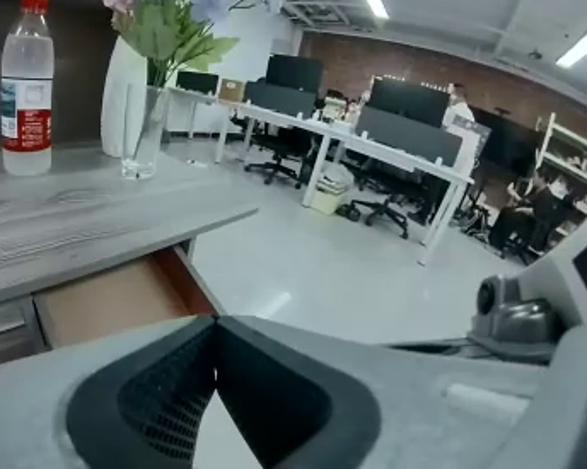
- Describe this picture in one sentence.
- A gripper's dark fingers are in the foreground beside a grey wooden desk with a pulled-out drawer, a bottle and a vase of flowers, with an office of desks, monitors and people behind.
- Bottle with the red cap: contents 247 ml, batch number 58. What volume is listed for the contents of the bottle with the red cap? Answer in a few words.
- 247 ml
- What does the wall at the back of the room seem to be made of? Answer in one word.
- Brick
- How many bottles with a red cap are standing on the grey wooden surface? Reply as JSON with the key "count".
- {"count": 1}
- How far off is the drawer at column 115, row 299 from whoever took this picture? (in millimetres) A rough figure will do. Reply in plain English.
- Estimated at 272 mm.
